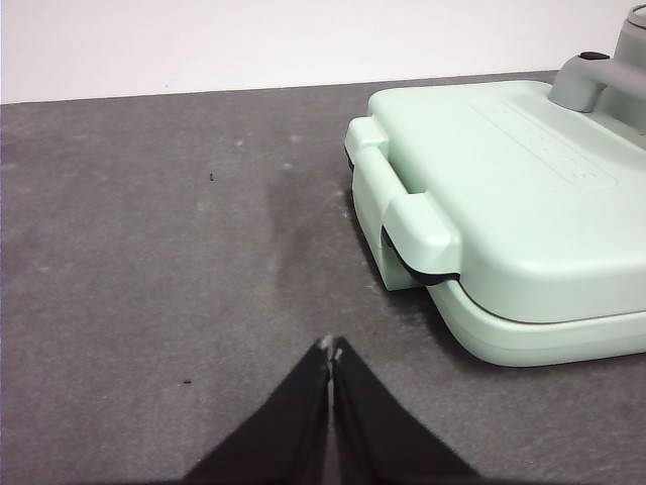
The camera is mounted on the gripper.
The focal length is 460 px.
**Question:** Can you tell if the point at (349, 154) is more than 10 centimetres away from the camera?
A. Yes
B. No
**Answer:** A. Yes

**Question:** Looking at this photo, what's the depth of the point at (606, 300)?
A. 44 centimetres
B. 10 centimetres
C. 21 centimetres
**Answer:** C. 21 centimetres

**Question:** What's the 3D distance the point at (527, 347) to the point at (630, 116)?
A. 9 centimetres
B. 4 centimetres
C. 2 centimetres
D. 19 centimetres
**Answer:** D. 19 centimetres

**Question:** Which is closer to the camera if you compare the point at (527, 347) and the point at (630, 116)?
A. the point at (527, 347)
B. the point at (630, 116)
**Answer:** A. the point at (527, 347)

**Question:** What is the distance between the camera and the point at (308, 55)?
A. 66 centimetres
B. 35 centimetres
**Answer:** A. 66 centimetres

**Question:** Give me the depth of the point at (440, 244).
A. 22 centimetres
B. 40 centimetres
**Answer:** A. 22 centimetres

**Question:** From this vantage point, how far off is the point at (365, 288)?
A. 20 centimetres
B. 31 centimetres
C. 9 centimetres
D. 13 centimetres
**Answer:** B. 31 centimetres

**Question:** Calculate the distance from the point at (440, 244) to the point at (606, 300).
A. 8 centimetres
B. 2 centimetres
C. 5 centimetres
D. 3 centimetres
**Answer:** A. 8 centimetres

